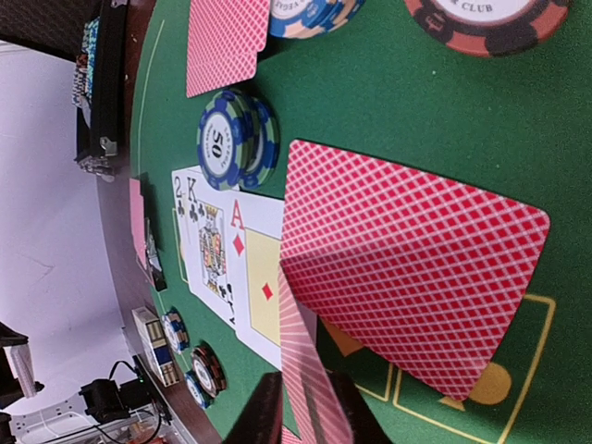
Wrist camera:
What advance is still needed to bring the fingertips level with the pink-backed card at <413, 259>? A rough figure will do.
Approximately 0.01 metres.
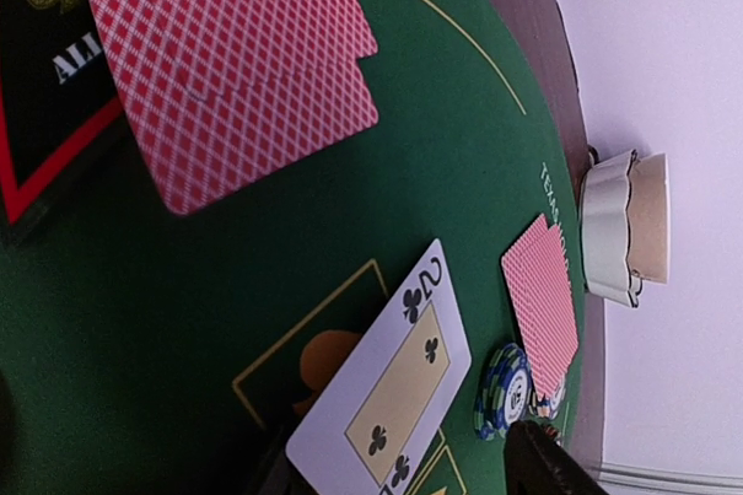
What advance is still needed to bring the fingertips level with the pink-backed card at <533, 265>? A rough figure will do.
Approximately 0.12 metres.
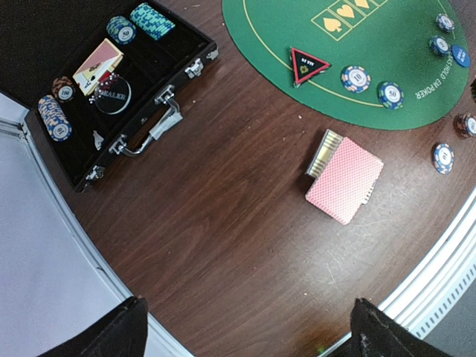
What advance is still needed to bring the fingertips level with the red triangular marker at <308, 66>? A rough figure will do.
Approximately 0.30 metres.
